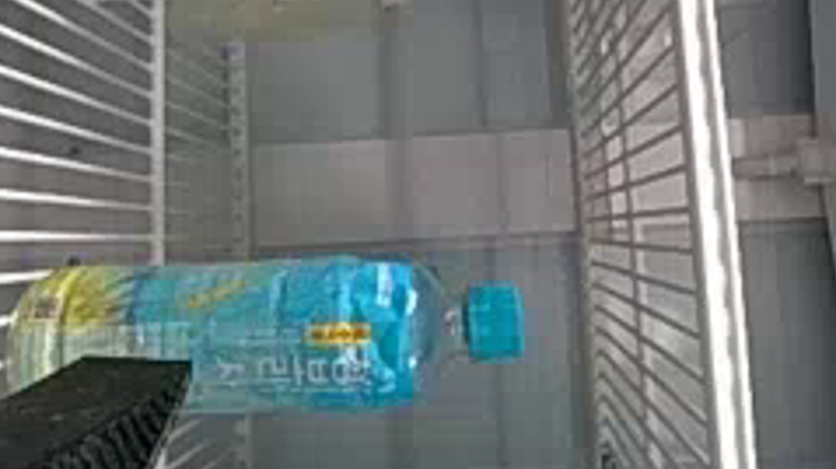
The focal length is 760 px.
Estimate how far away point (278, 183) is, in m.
0.619
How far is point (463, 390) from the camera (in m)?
0.604
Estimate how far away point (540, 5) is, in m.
0.646
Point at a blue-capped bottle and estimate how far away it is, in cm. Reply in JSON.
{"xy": [327, 334], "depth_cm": 29.5}
